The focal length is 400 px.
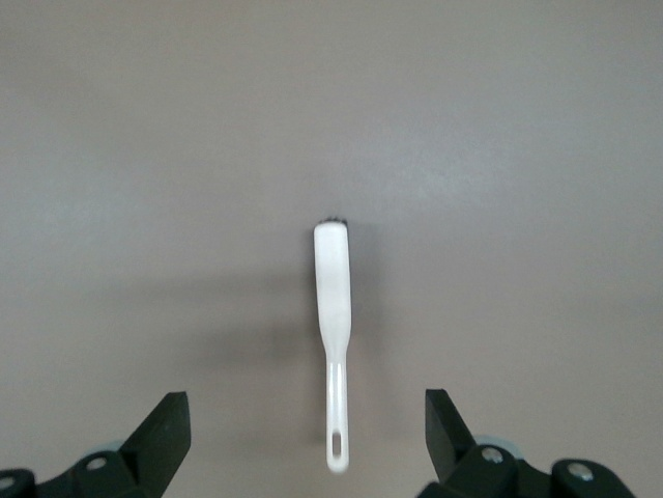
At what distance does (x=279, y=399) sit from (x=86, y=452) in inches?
11.06

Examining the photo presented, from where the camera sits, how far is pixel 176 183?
0.51 m

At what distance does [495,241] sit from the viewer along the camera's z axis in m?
0.49

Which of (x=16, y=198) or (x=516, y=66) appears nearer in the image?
(x=516, y=66)

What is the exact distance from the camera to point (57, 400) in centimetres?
54.6

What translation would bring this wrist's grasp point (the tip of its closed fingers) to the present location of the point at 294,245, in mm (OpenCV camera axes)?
(-39, -66, 344)

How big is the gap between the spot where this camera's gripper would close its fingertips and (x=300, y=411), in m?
0.39

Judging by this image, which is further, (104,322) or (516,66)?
(104,322)

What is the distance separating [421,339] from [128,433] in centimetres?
41.3

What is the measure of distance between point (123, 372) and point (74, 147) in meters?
0.30

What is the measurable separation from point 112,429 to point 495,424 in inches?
20.13

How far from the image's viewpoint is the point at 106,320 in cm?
53.2

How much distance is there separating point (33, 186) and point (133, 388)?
0.981ft

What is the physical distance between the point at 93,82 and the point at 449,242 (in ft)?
1.62

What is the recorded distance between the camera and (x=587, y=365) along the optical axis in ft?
1.63

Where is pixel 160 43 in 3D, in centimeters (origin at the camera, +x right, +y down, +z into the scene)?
(-21.9, -26.0, 49.9)

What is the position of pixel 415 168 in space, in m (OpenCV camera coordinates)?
(0.100, -0.100, 0.490)

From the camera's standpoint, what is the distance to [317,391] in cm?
52.2

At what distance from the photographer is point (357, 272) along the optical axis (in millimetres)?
505

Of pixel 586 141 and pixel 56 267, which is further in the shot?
pixel 56 267

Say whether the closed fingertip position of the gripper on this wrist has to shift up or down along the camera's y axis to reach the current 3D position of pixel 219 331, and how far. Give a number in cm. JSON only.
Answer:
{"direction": "down", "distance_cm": 4.6}

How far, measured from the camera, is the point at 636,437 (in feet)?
1.64

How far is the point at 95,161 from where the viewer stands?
51.6 cm

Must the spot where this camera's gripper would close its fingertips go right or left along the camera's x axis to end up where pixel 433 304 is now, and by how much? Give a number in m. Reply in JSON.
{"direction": "right", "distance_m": 0.135}

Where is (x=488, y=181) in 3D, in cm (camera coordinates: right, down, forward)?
(18.8, -8.5, 48.6)
